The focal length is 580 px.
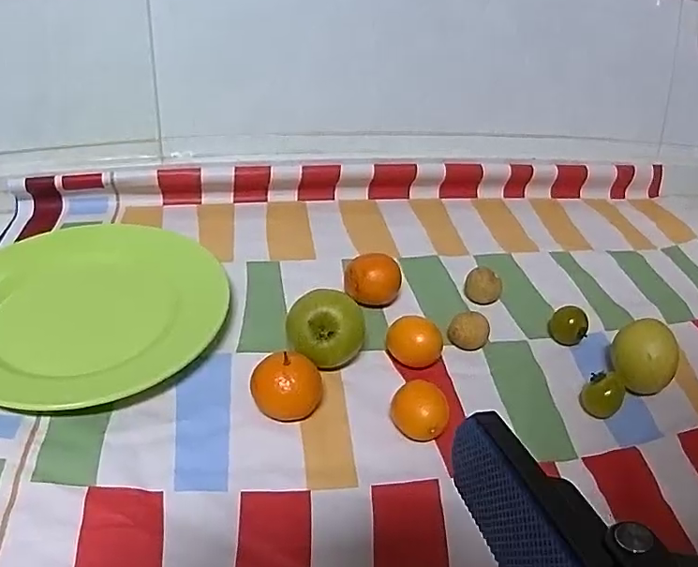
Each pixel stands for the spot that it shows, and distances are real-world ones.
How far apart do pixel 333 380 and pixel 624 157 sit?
0.481 meters

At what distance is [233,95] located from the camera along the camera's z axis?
1.696ft

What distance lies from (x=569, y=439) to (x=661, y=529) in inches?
3.33

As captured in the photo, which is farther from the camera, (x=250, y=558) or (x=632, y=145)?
(x=632, y=145)

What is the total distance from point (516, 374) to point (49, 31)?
0.489 metres

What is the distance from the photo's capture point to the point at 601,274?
48.9 centimetres

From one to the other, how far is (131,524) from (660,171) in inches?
26.20

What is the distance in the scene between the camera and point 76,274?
0.419 metres

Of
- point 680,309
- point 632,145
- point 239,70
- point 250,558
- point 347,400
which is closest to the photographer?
point 250,558

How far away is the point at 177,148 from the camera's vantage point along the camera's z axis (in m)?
0.536

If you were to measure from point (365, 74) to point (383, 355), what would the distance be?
0.941 ft

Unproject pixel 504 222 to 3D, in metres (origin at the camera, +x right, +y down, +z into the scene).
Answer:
(0.156, -0.058, 0.557)

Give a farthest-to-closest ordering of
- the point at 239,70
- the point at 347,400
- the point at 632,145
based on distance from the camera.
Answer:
the point at 632,145, the point at 239,70, the point at 347,400

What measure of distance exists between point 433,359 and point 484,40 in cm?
33.9

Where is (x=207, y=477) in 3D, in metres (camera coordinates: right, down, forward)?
(-0.071, 0.103, 0.286)

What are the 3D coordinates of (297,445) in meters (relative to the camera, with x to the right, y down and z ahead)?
(-0.026, 0.090, 0.312)

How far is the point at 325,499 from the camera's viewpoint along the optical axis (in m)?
0.282

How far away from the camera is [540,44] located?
54.1cm

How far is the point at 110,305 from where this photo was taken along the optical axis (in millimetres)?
393

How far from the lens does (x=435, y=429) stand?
1.029 ft

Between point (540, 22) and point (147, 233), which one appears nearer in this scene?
point (147, 233)

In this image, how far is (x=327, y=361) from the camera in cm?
35.2

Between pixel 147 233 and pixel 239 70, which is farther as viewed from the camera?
pixel 239 70
